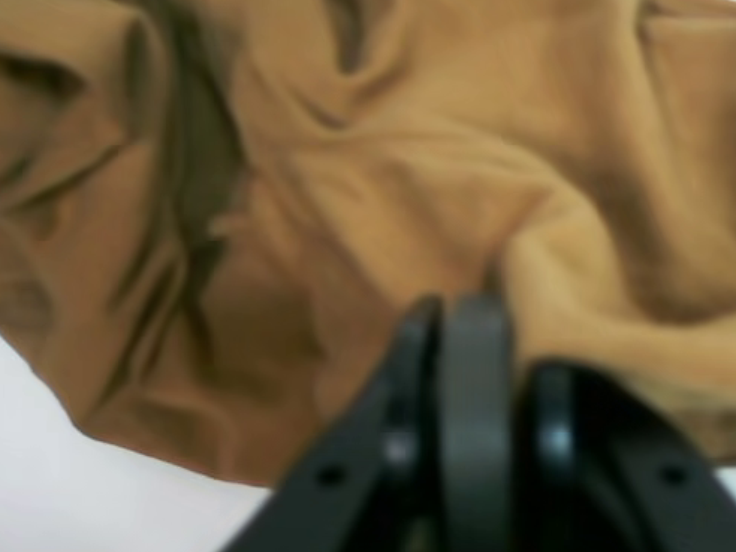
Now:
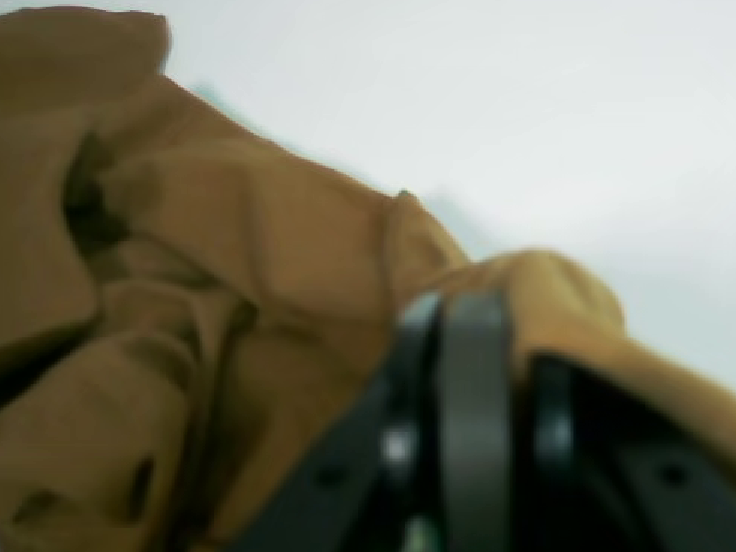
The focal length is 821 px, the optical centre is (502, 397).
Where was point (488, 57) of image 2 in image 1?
out of view
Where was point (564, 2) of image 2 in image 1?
out of view
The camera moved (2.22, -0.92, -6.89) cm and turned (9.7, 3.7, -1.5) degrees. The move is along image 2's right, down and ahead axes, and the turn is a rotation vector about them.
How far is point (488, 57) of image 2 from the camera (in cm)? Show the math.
In image 1: out of view, so can't triangulate
Depth by eye ≈ 35.2 cm
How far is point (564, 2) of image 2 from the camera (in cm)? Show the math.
In image 1: out of view, so can't triangulate
Depth by eye ≈ 35.4 cm
